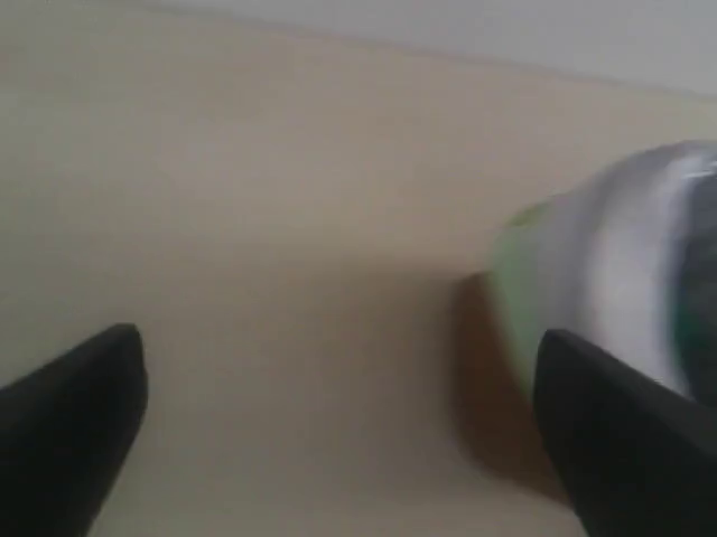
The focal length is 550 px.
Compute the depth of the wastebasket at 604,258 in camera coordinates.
0.265 meters, roughly.

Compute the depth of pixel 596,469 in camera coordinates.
0.101 meters, roughly.

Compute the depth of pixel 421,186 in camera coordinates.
0.531 meters, roughly.

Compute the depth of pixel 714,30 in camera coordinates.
0.663 meters, roughly.

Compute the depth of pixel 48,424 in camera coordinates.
0.084 meters, roughly.

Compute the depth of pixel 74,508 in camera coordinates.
0.093 meters, roughly.

